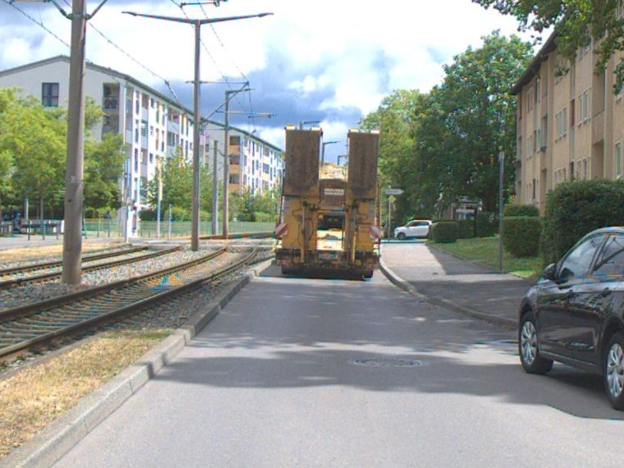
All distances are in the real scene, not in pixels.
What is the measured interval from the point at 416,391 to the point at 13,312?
456 inches

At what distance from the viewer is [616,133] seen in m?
48.0

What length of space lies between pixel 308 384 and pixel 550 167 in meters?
58.0

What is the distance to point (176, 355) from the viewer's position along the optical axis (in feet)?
45.2

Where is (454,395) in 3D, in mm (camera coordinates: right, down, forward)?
(1221, 1316, 11340)

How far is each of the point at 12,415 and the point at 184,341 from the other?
219 inches

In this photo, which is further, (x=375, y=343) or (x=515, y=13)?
(x=515, y=13)

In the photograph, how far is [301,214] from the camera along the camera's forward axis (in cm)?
3178

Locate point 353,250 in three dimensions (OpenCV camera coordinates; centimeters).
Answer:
(99, 37, 3173)

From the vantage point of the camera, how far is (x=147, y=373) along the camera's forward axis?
1174cm

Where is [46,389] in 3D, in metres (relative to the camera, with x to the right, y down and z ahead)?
(-2.13, 1.19, 10.76)

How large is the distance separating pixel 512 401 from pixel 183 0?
61.5 feet

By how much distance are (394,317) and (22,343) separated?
6.25 metres

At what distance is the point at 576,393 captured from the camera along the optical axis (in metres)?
11.6

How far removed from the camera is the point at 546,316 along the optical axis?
42.5 feet

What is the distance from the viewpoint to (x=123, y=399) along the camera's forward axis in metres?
10.4

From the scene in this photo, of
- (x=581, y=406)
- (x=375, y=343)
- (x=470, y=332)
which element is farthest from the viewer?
(x=470, y=332)

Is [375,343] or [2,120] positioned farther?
[2,120]

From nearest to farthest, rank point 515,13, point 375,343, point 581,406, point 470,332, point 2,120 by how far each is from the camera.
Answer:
point 581,406 → point 375,343 → point 470,332 → point 515,13 → point 2,120

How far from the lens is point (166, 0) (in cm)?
2819

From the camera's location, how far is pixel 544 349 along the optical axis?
1314cm

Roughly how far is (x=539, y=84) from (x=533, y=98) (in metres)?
2.71
